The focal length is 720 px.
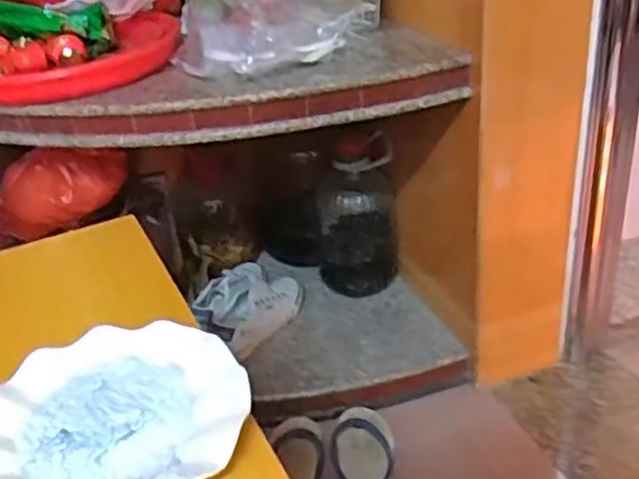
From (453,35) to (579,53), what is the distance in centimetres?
25.4

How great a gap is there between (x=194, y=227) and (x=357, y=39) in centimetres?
66.9

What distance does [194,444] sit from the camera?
0.46 meters

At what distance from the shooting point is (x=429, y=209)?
4.507 ft

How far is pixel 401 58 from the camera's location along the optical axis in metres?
1.03

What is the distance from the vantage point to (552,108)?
1464mm

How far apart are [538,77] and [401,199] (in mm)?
347

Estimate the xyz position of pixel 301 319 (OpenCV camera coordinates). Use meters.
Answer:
(-0.036, 0.155, 1.387)

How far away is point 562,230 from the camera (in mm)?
1574

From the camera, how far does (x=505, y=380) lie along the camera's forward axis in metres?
1.27

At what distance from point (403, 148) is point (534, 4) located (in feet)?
1.06

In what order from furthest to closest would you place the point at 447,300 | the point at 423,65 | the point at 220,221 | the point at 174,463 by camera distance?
the point at 220,221 > the point at 447,300 > the point at 423,65 > the point at 174,463

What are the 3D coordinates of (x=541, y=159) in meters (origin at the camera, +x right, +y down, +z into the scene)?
(0.483, -0.175, 1.568)

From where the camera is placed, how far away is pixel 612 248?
1370 mm

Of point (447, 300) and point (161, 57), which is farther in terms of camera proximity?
point (447, 300)

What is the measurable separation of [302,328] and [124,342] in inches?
33.15

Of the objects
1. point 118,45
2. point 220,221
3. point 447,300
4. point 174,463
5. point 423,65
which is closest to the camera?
point 174,463

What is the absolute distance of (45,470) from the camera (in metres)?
0.45

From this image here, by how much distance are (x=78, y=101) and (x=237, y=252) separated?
0.62 meters

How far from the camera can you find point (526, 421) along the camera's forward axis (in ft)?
3.87

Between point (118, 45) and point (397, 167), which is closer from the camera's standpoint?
point (118, 45)

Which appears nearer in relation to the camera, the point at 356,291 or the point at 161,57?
the point at 161,57

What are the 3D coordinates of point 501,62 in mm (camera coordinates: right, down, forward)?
(332, -324, 1315)
